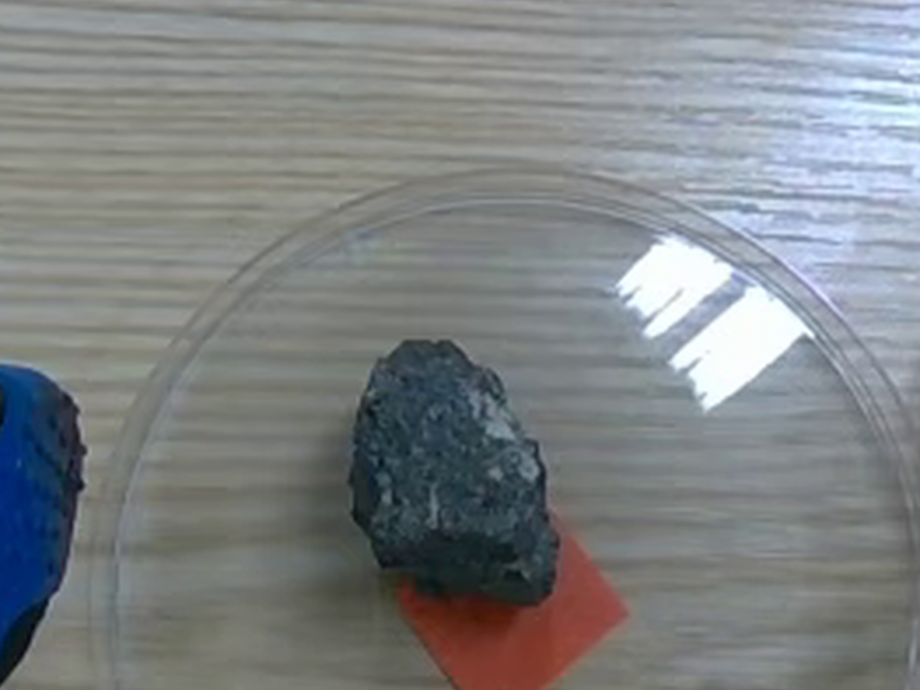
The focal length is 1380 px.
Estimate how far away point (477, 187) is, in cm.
16.5
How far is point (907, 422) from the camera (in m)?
0.16
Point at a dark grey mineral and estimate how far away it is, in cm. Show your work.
Position in the image: (446, 474)
Edges: (454, 345), (454, 593)
Size in the image = 593 - 345 = 248 px
Real size: about 2.6 cm
Depth = focal length * real size / size in the image = 1380 * 2.6 / 248 = 14.5 cm
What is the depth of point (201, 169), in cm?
16.4
